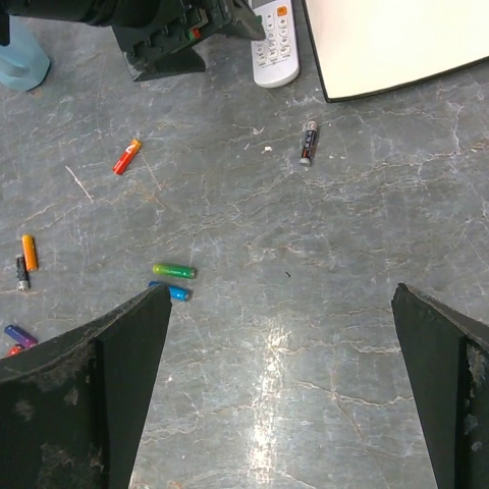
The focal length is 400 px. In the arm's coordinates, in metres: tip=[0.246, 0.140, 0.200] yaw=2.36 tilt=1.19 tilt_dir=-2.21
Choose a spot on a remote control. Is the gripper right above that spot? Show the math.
Remote control: at (274, 55)
Where the gripper would land: (357, 328)
Gap right in the picture: about -0.059 m
Gap up in the picture: about 0.260 m
Picture right, in the arm's axes = (cos(yaw), sin(yaw)) = (cos(2.36), sin(2.36)) = (-0.710, 0.704)
Picture up, in the arm's axes = (-sin(yaw), cos(yaw)) = (-0.704, -0.710)
Move = gap right * picture right + gap up * picture up = -0.059 * (-0.710, 0.704) + 0.260 * (-0.704, -0.710) = (-0.141, -0.226) m
Goal = tip + move = (0.246, 0.140) + (-0.141, -0.226) = (0.105, -0.086) m
Distance to move = sqrt((-0.141)^2 + (-0.226)^2) = 0.266 m
Lined up (within 0.02 m)? 0.266 >= 0.02, so no
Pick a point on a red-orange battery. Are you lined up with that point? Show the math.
Red-orange battery: at (134, 147)
Where the gripper would land: (357, 328)
Gap right in the picture: about -0.226 m
Gap up in the picture: about 0.200 m
Picture right, in the arm's axes = (cos(yaw), sin(yaw)) = (cos(2.36), sin(2.36)) = (-0.710, 0.704)
Picture up, in the arm's axes = (-sin(yaw), cos(yaw)) = (-0.704, -0.710)
Move = gap right * picture right + gap up * picture up = -0.226 * (-0.710, 0.704) + 0.200 * (-0.704, -0.710) = (0.020, -0.301) m
Goal = tip + move = (0.246, 0.140) + (0.020, -0.301) = (0.266, -0.161) m
Distance to move = sqrt(0.020^2 + (-0.301)^2) = 0.302 m
Lined up (within 0.02 m)? 0.302 >= 0.02, so no
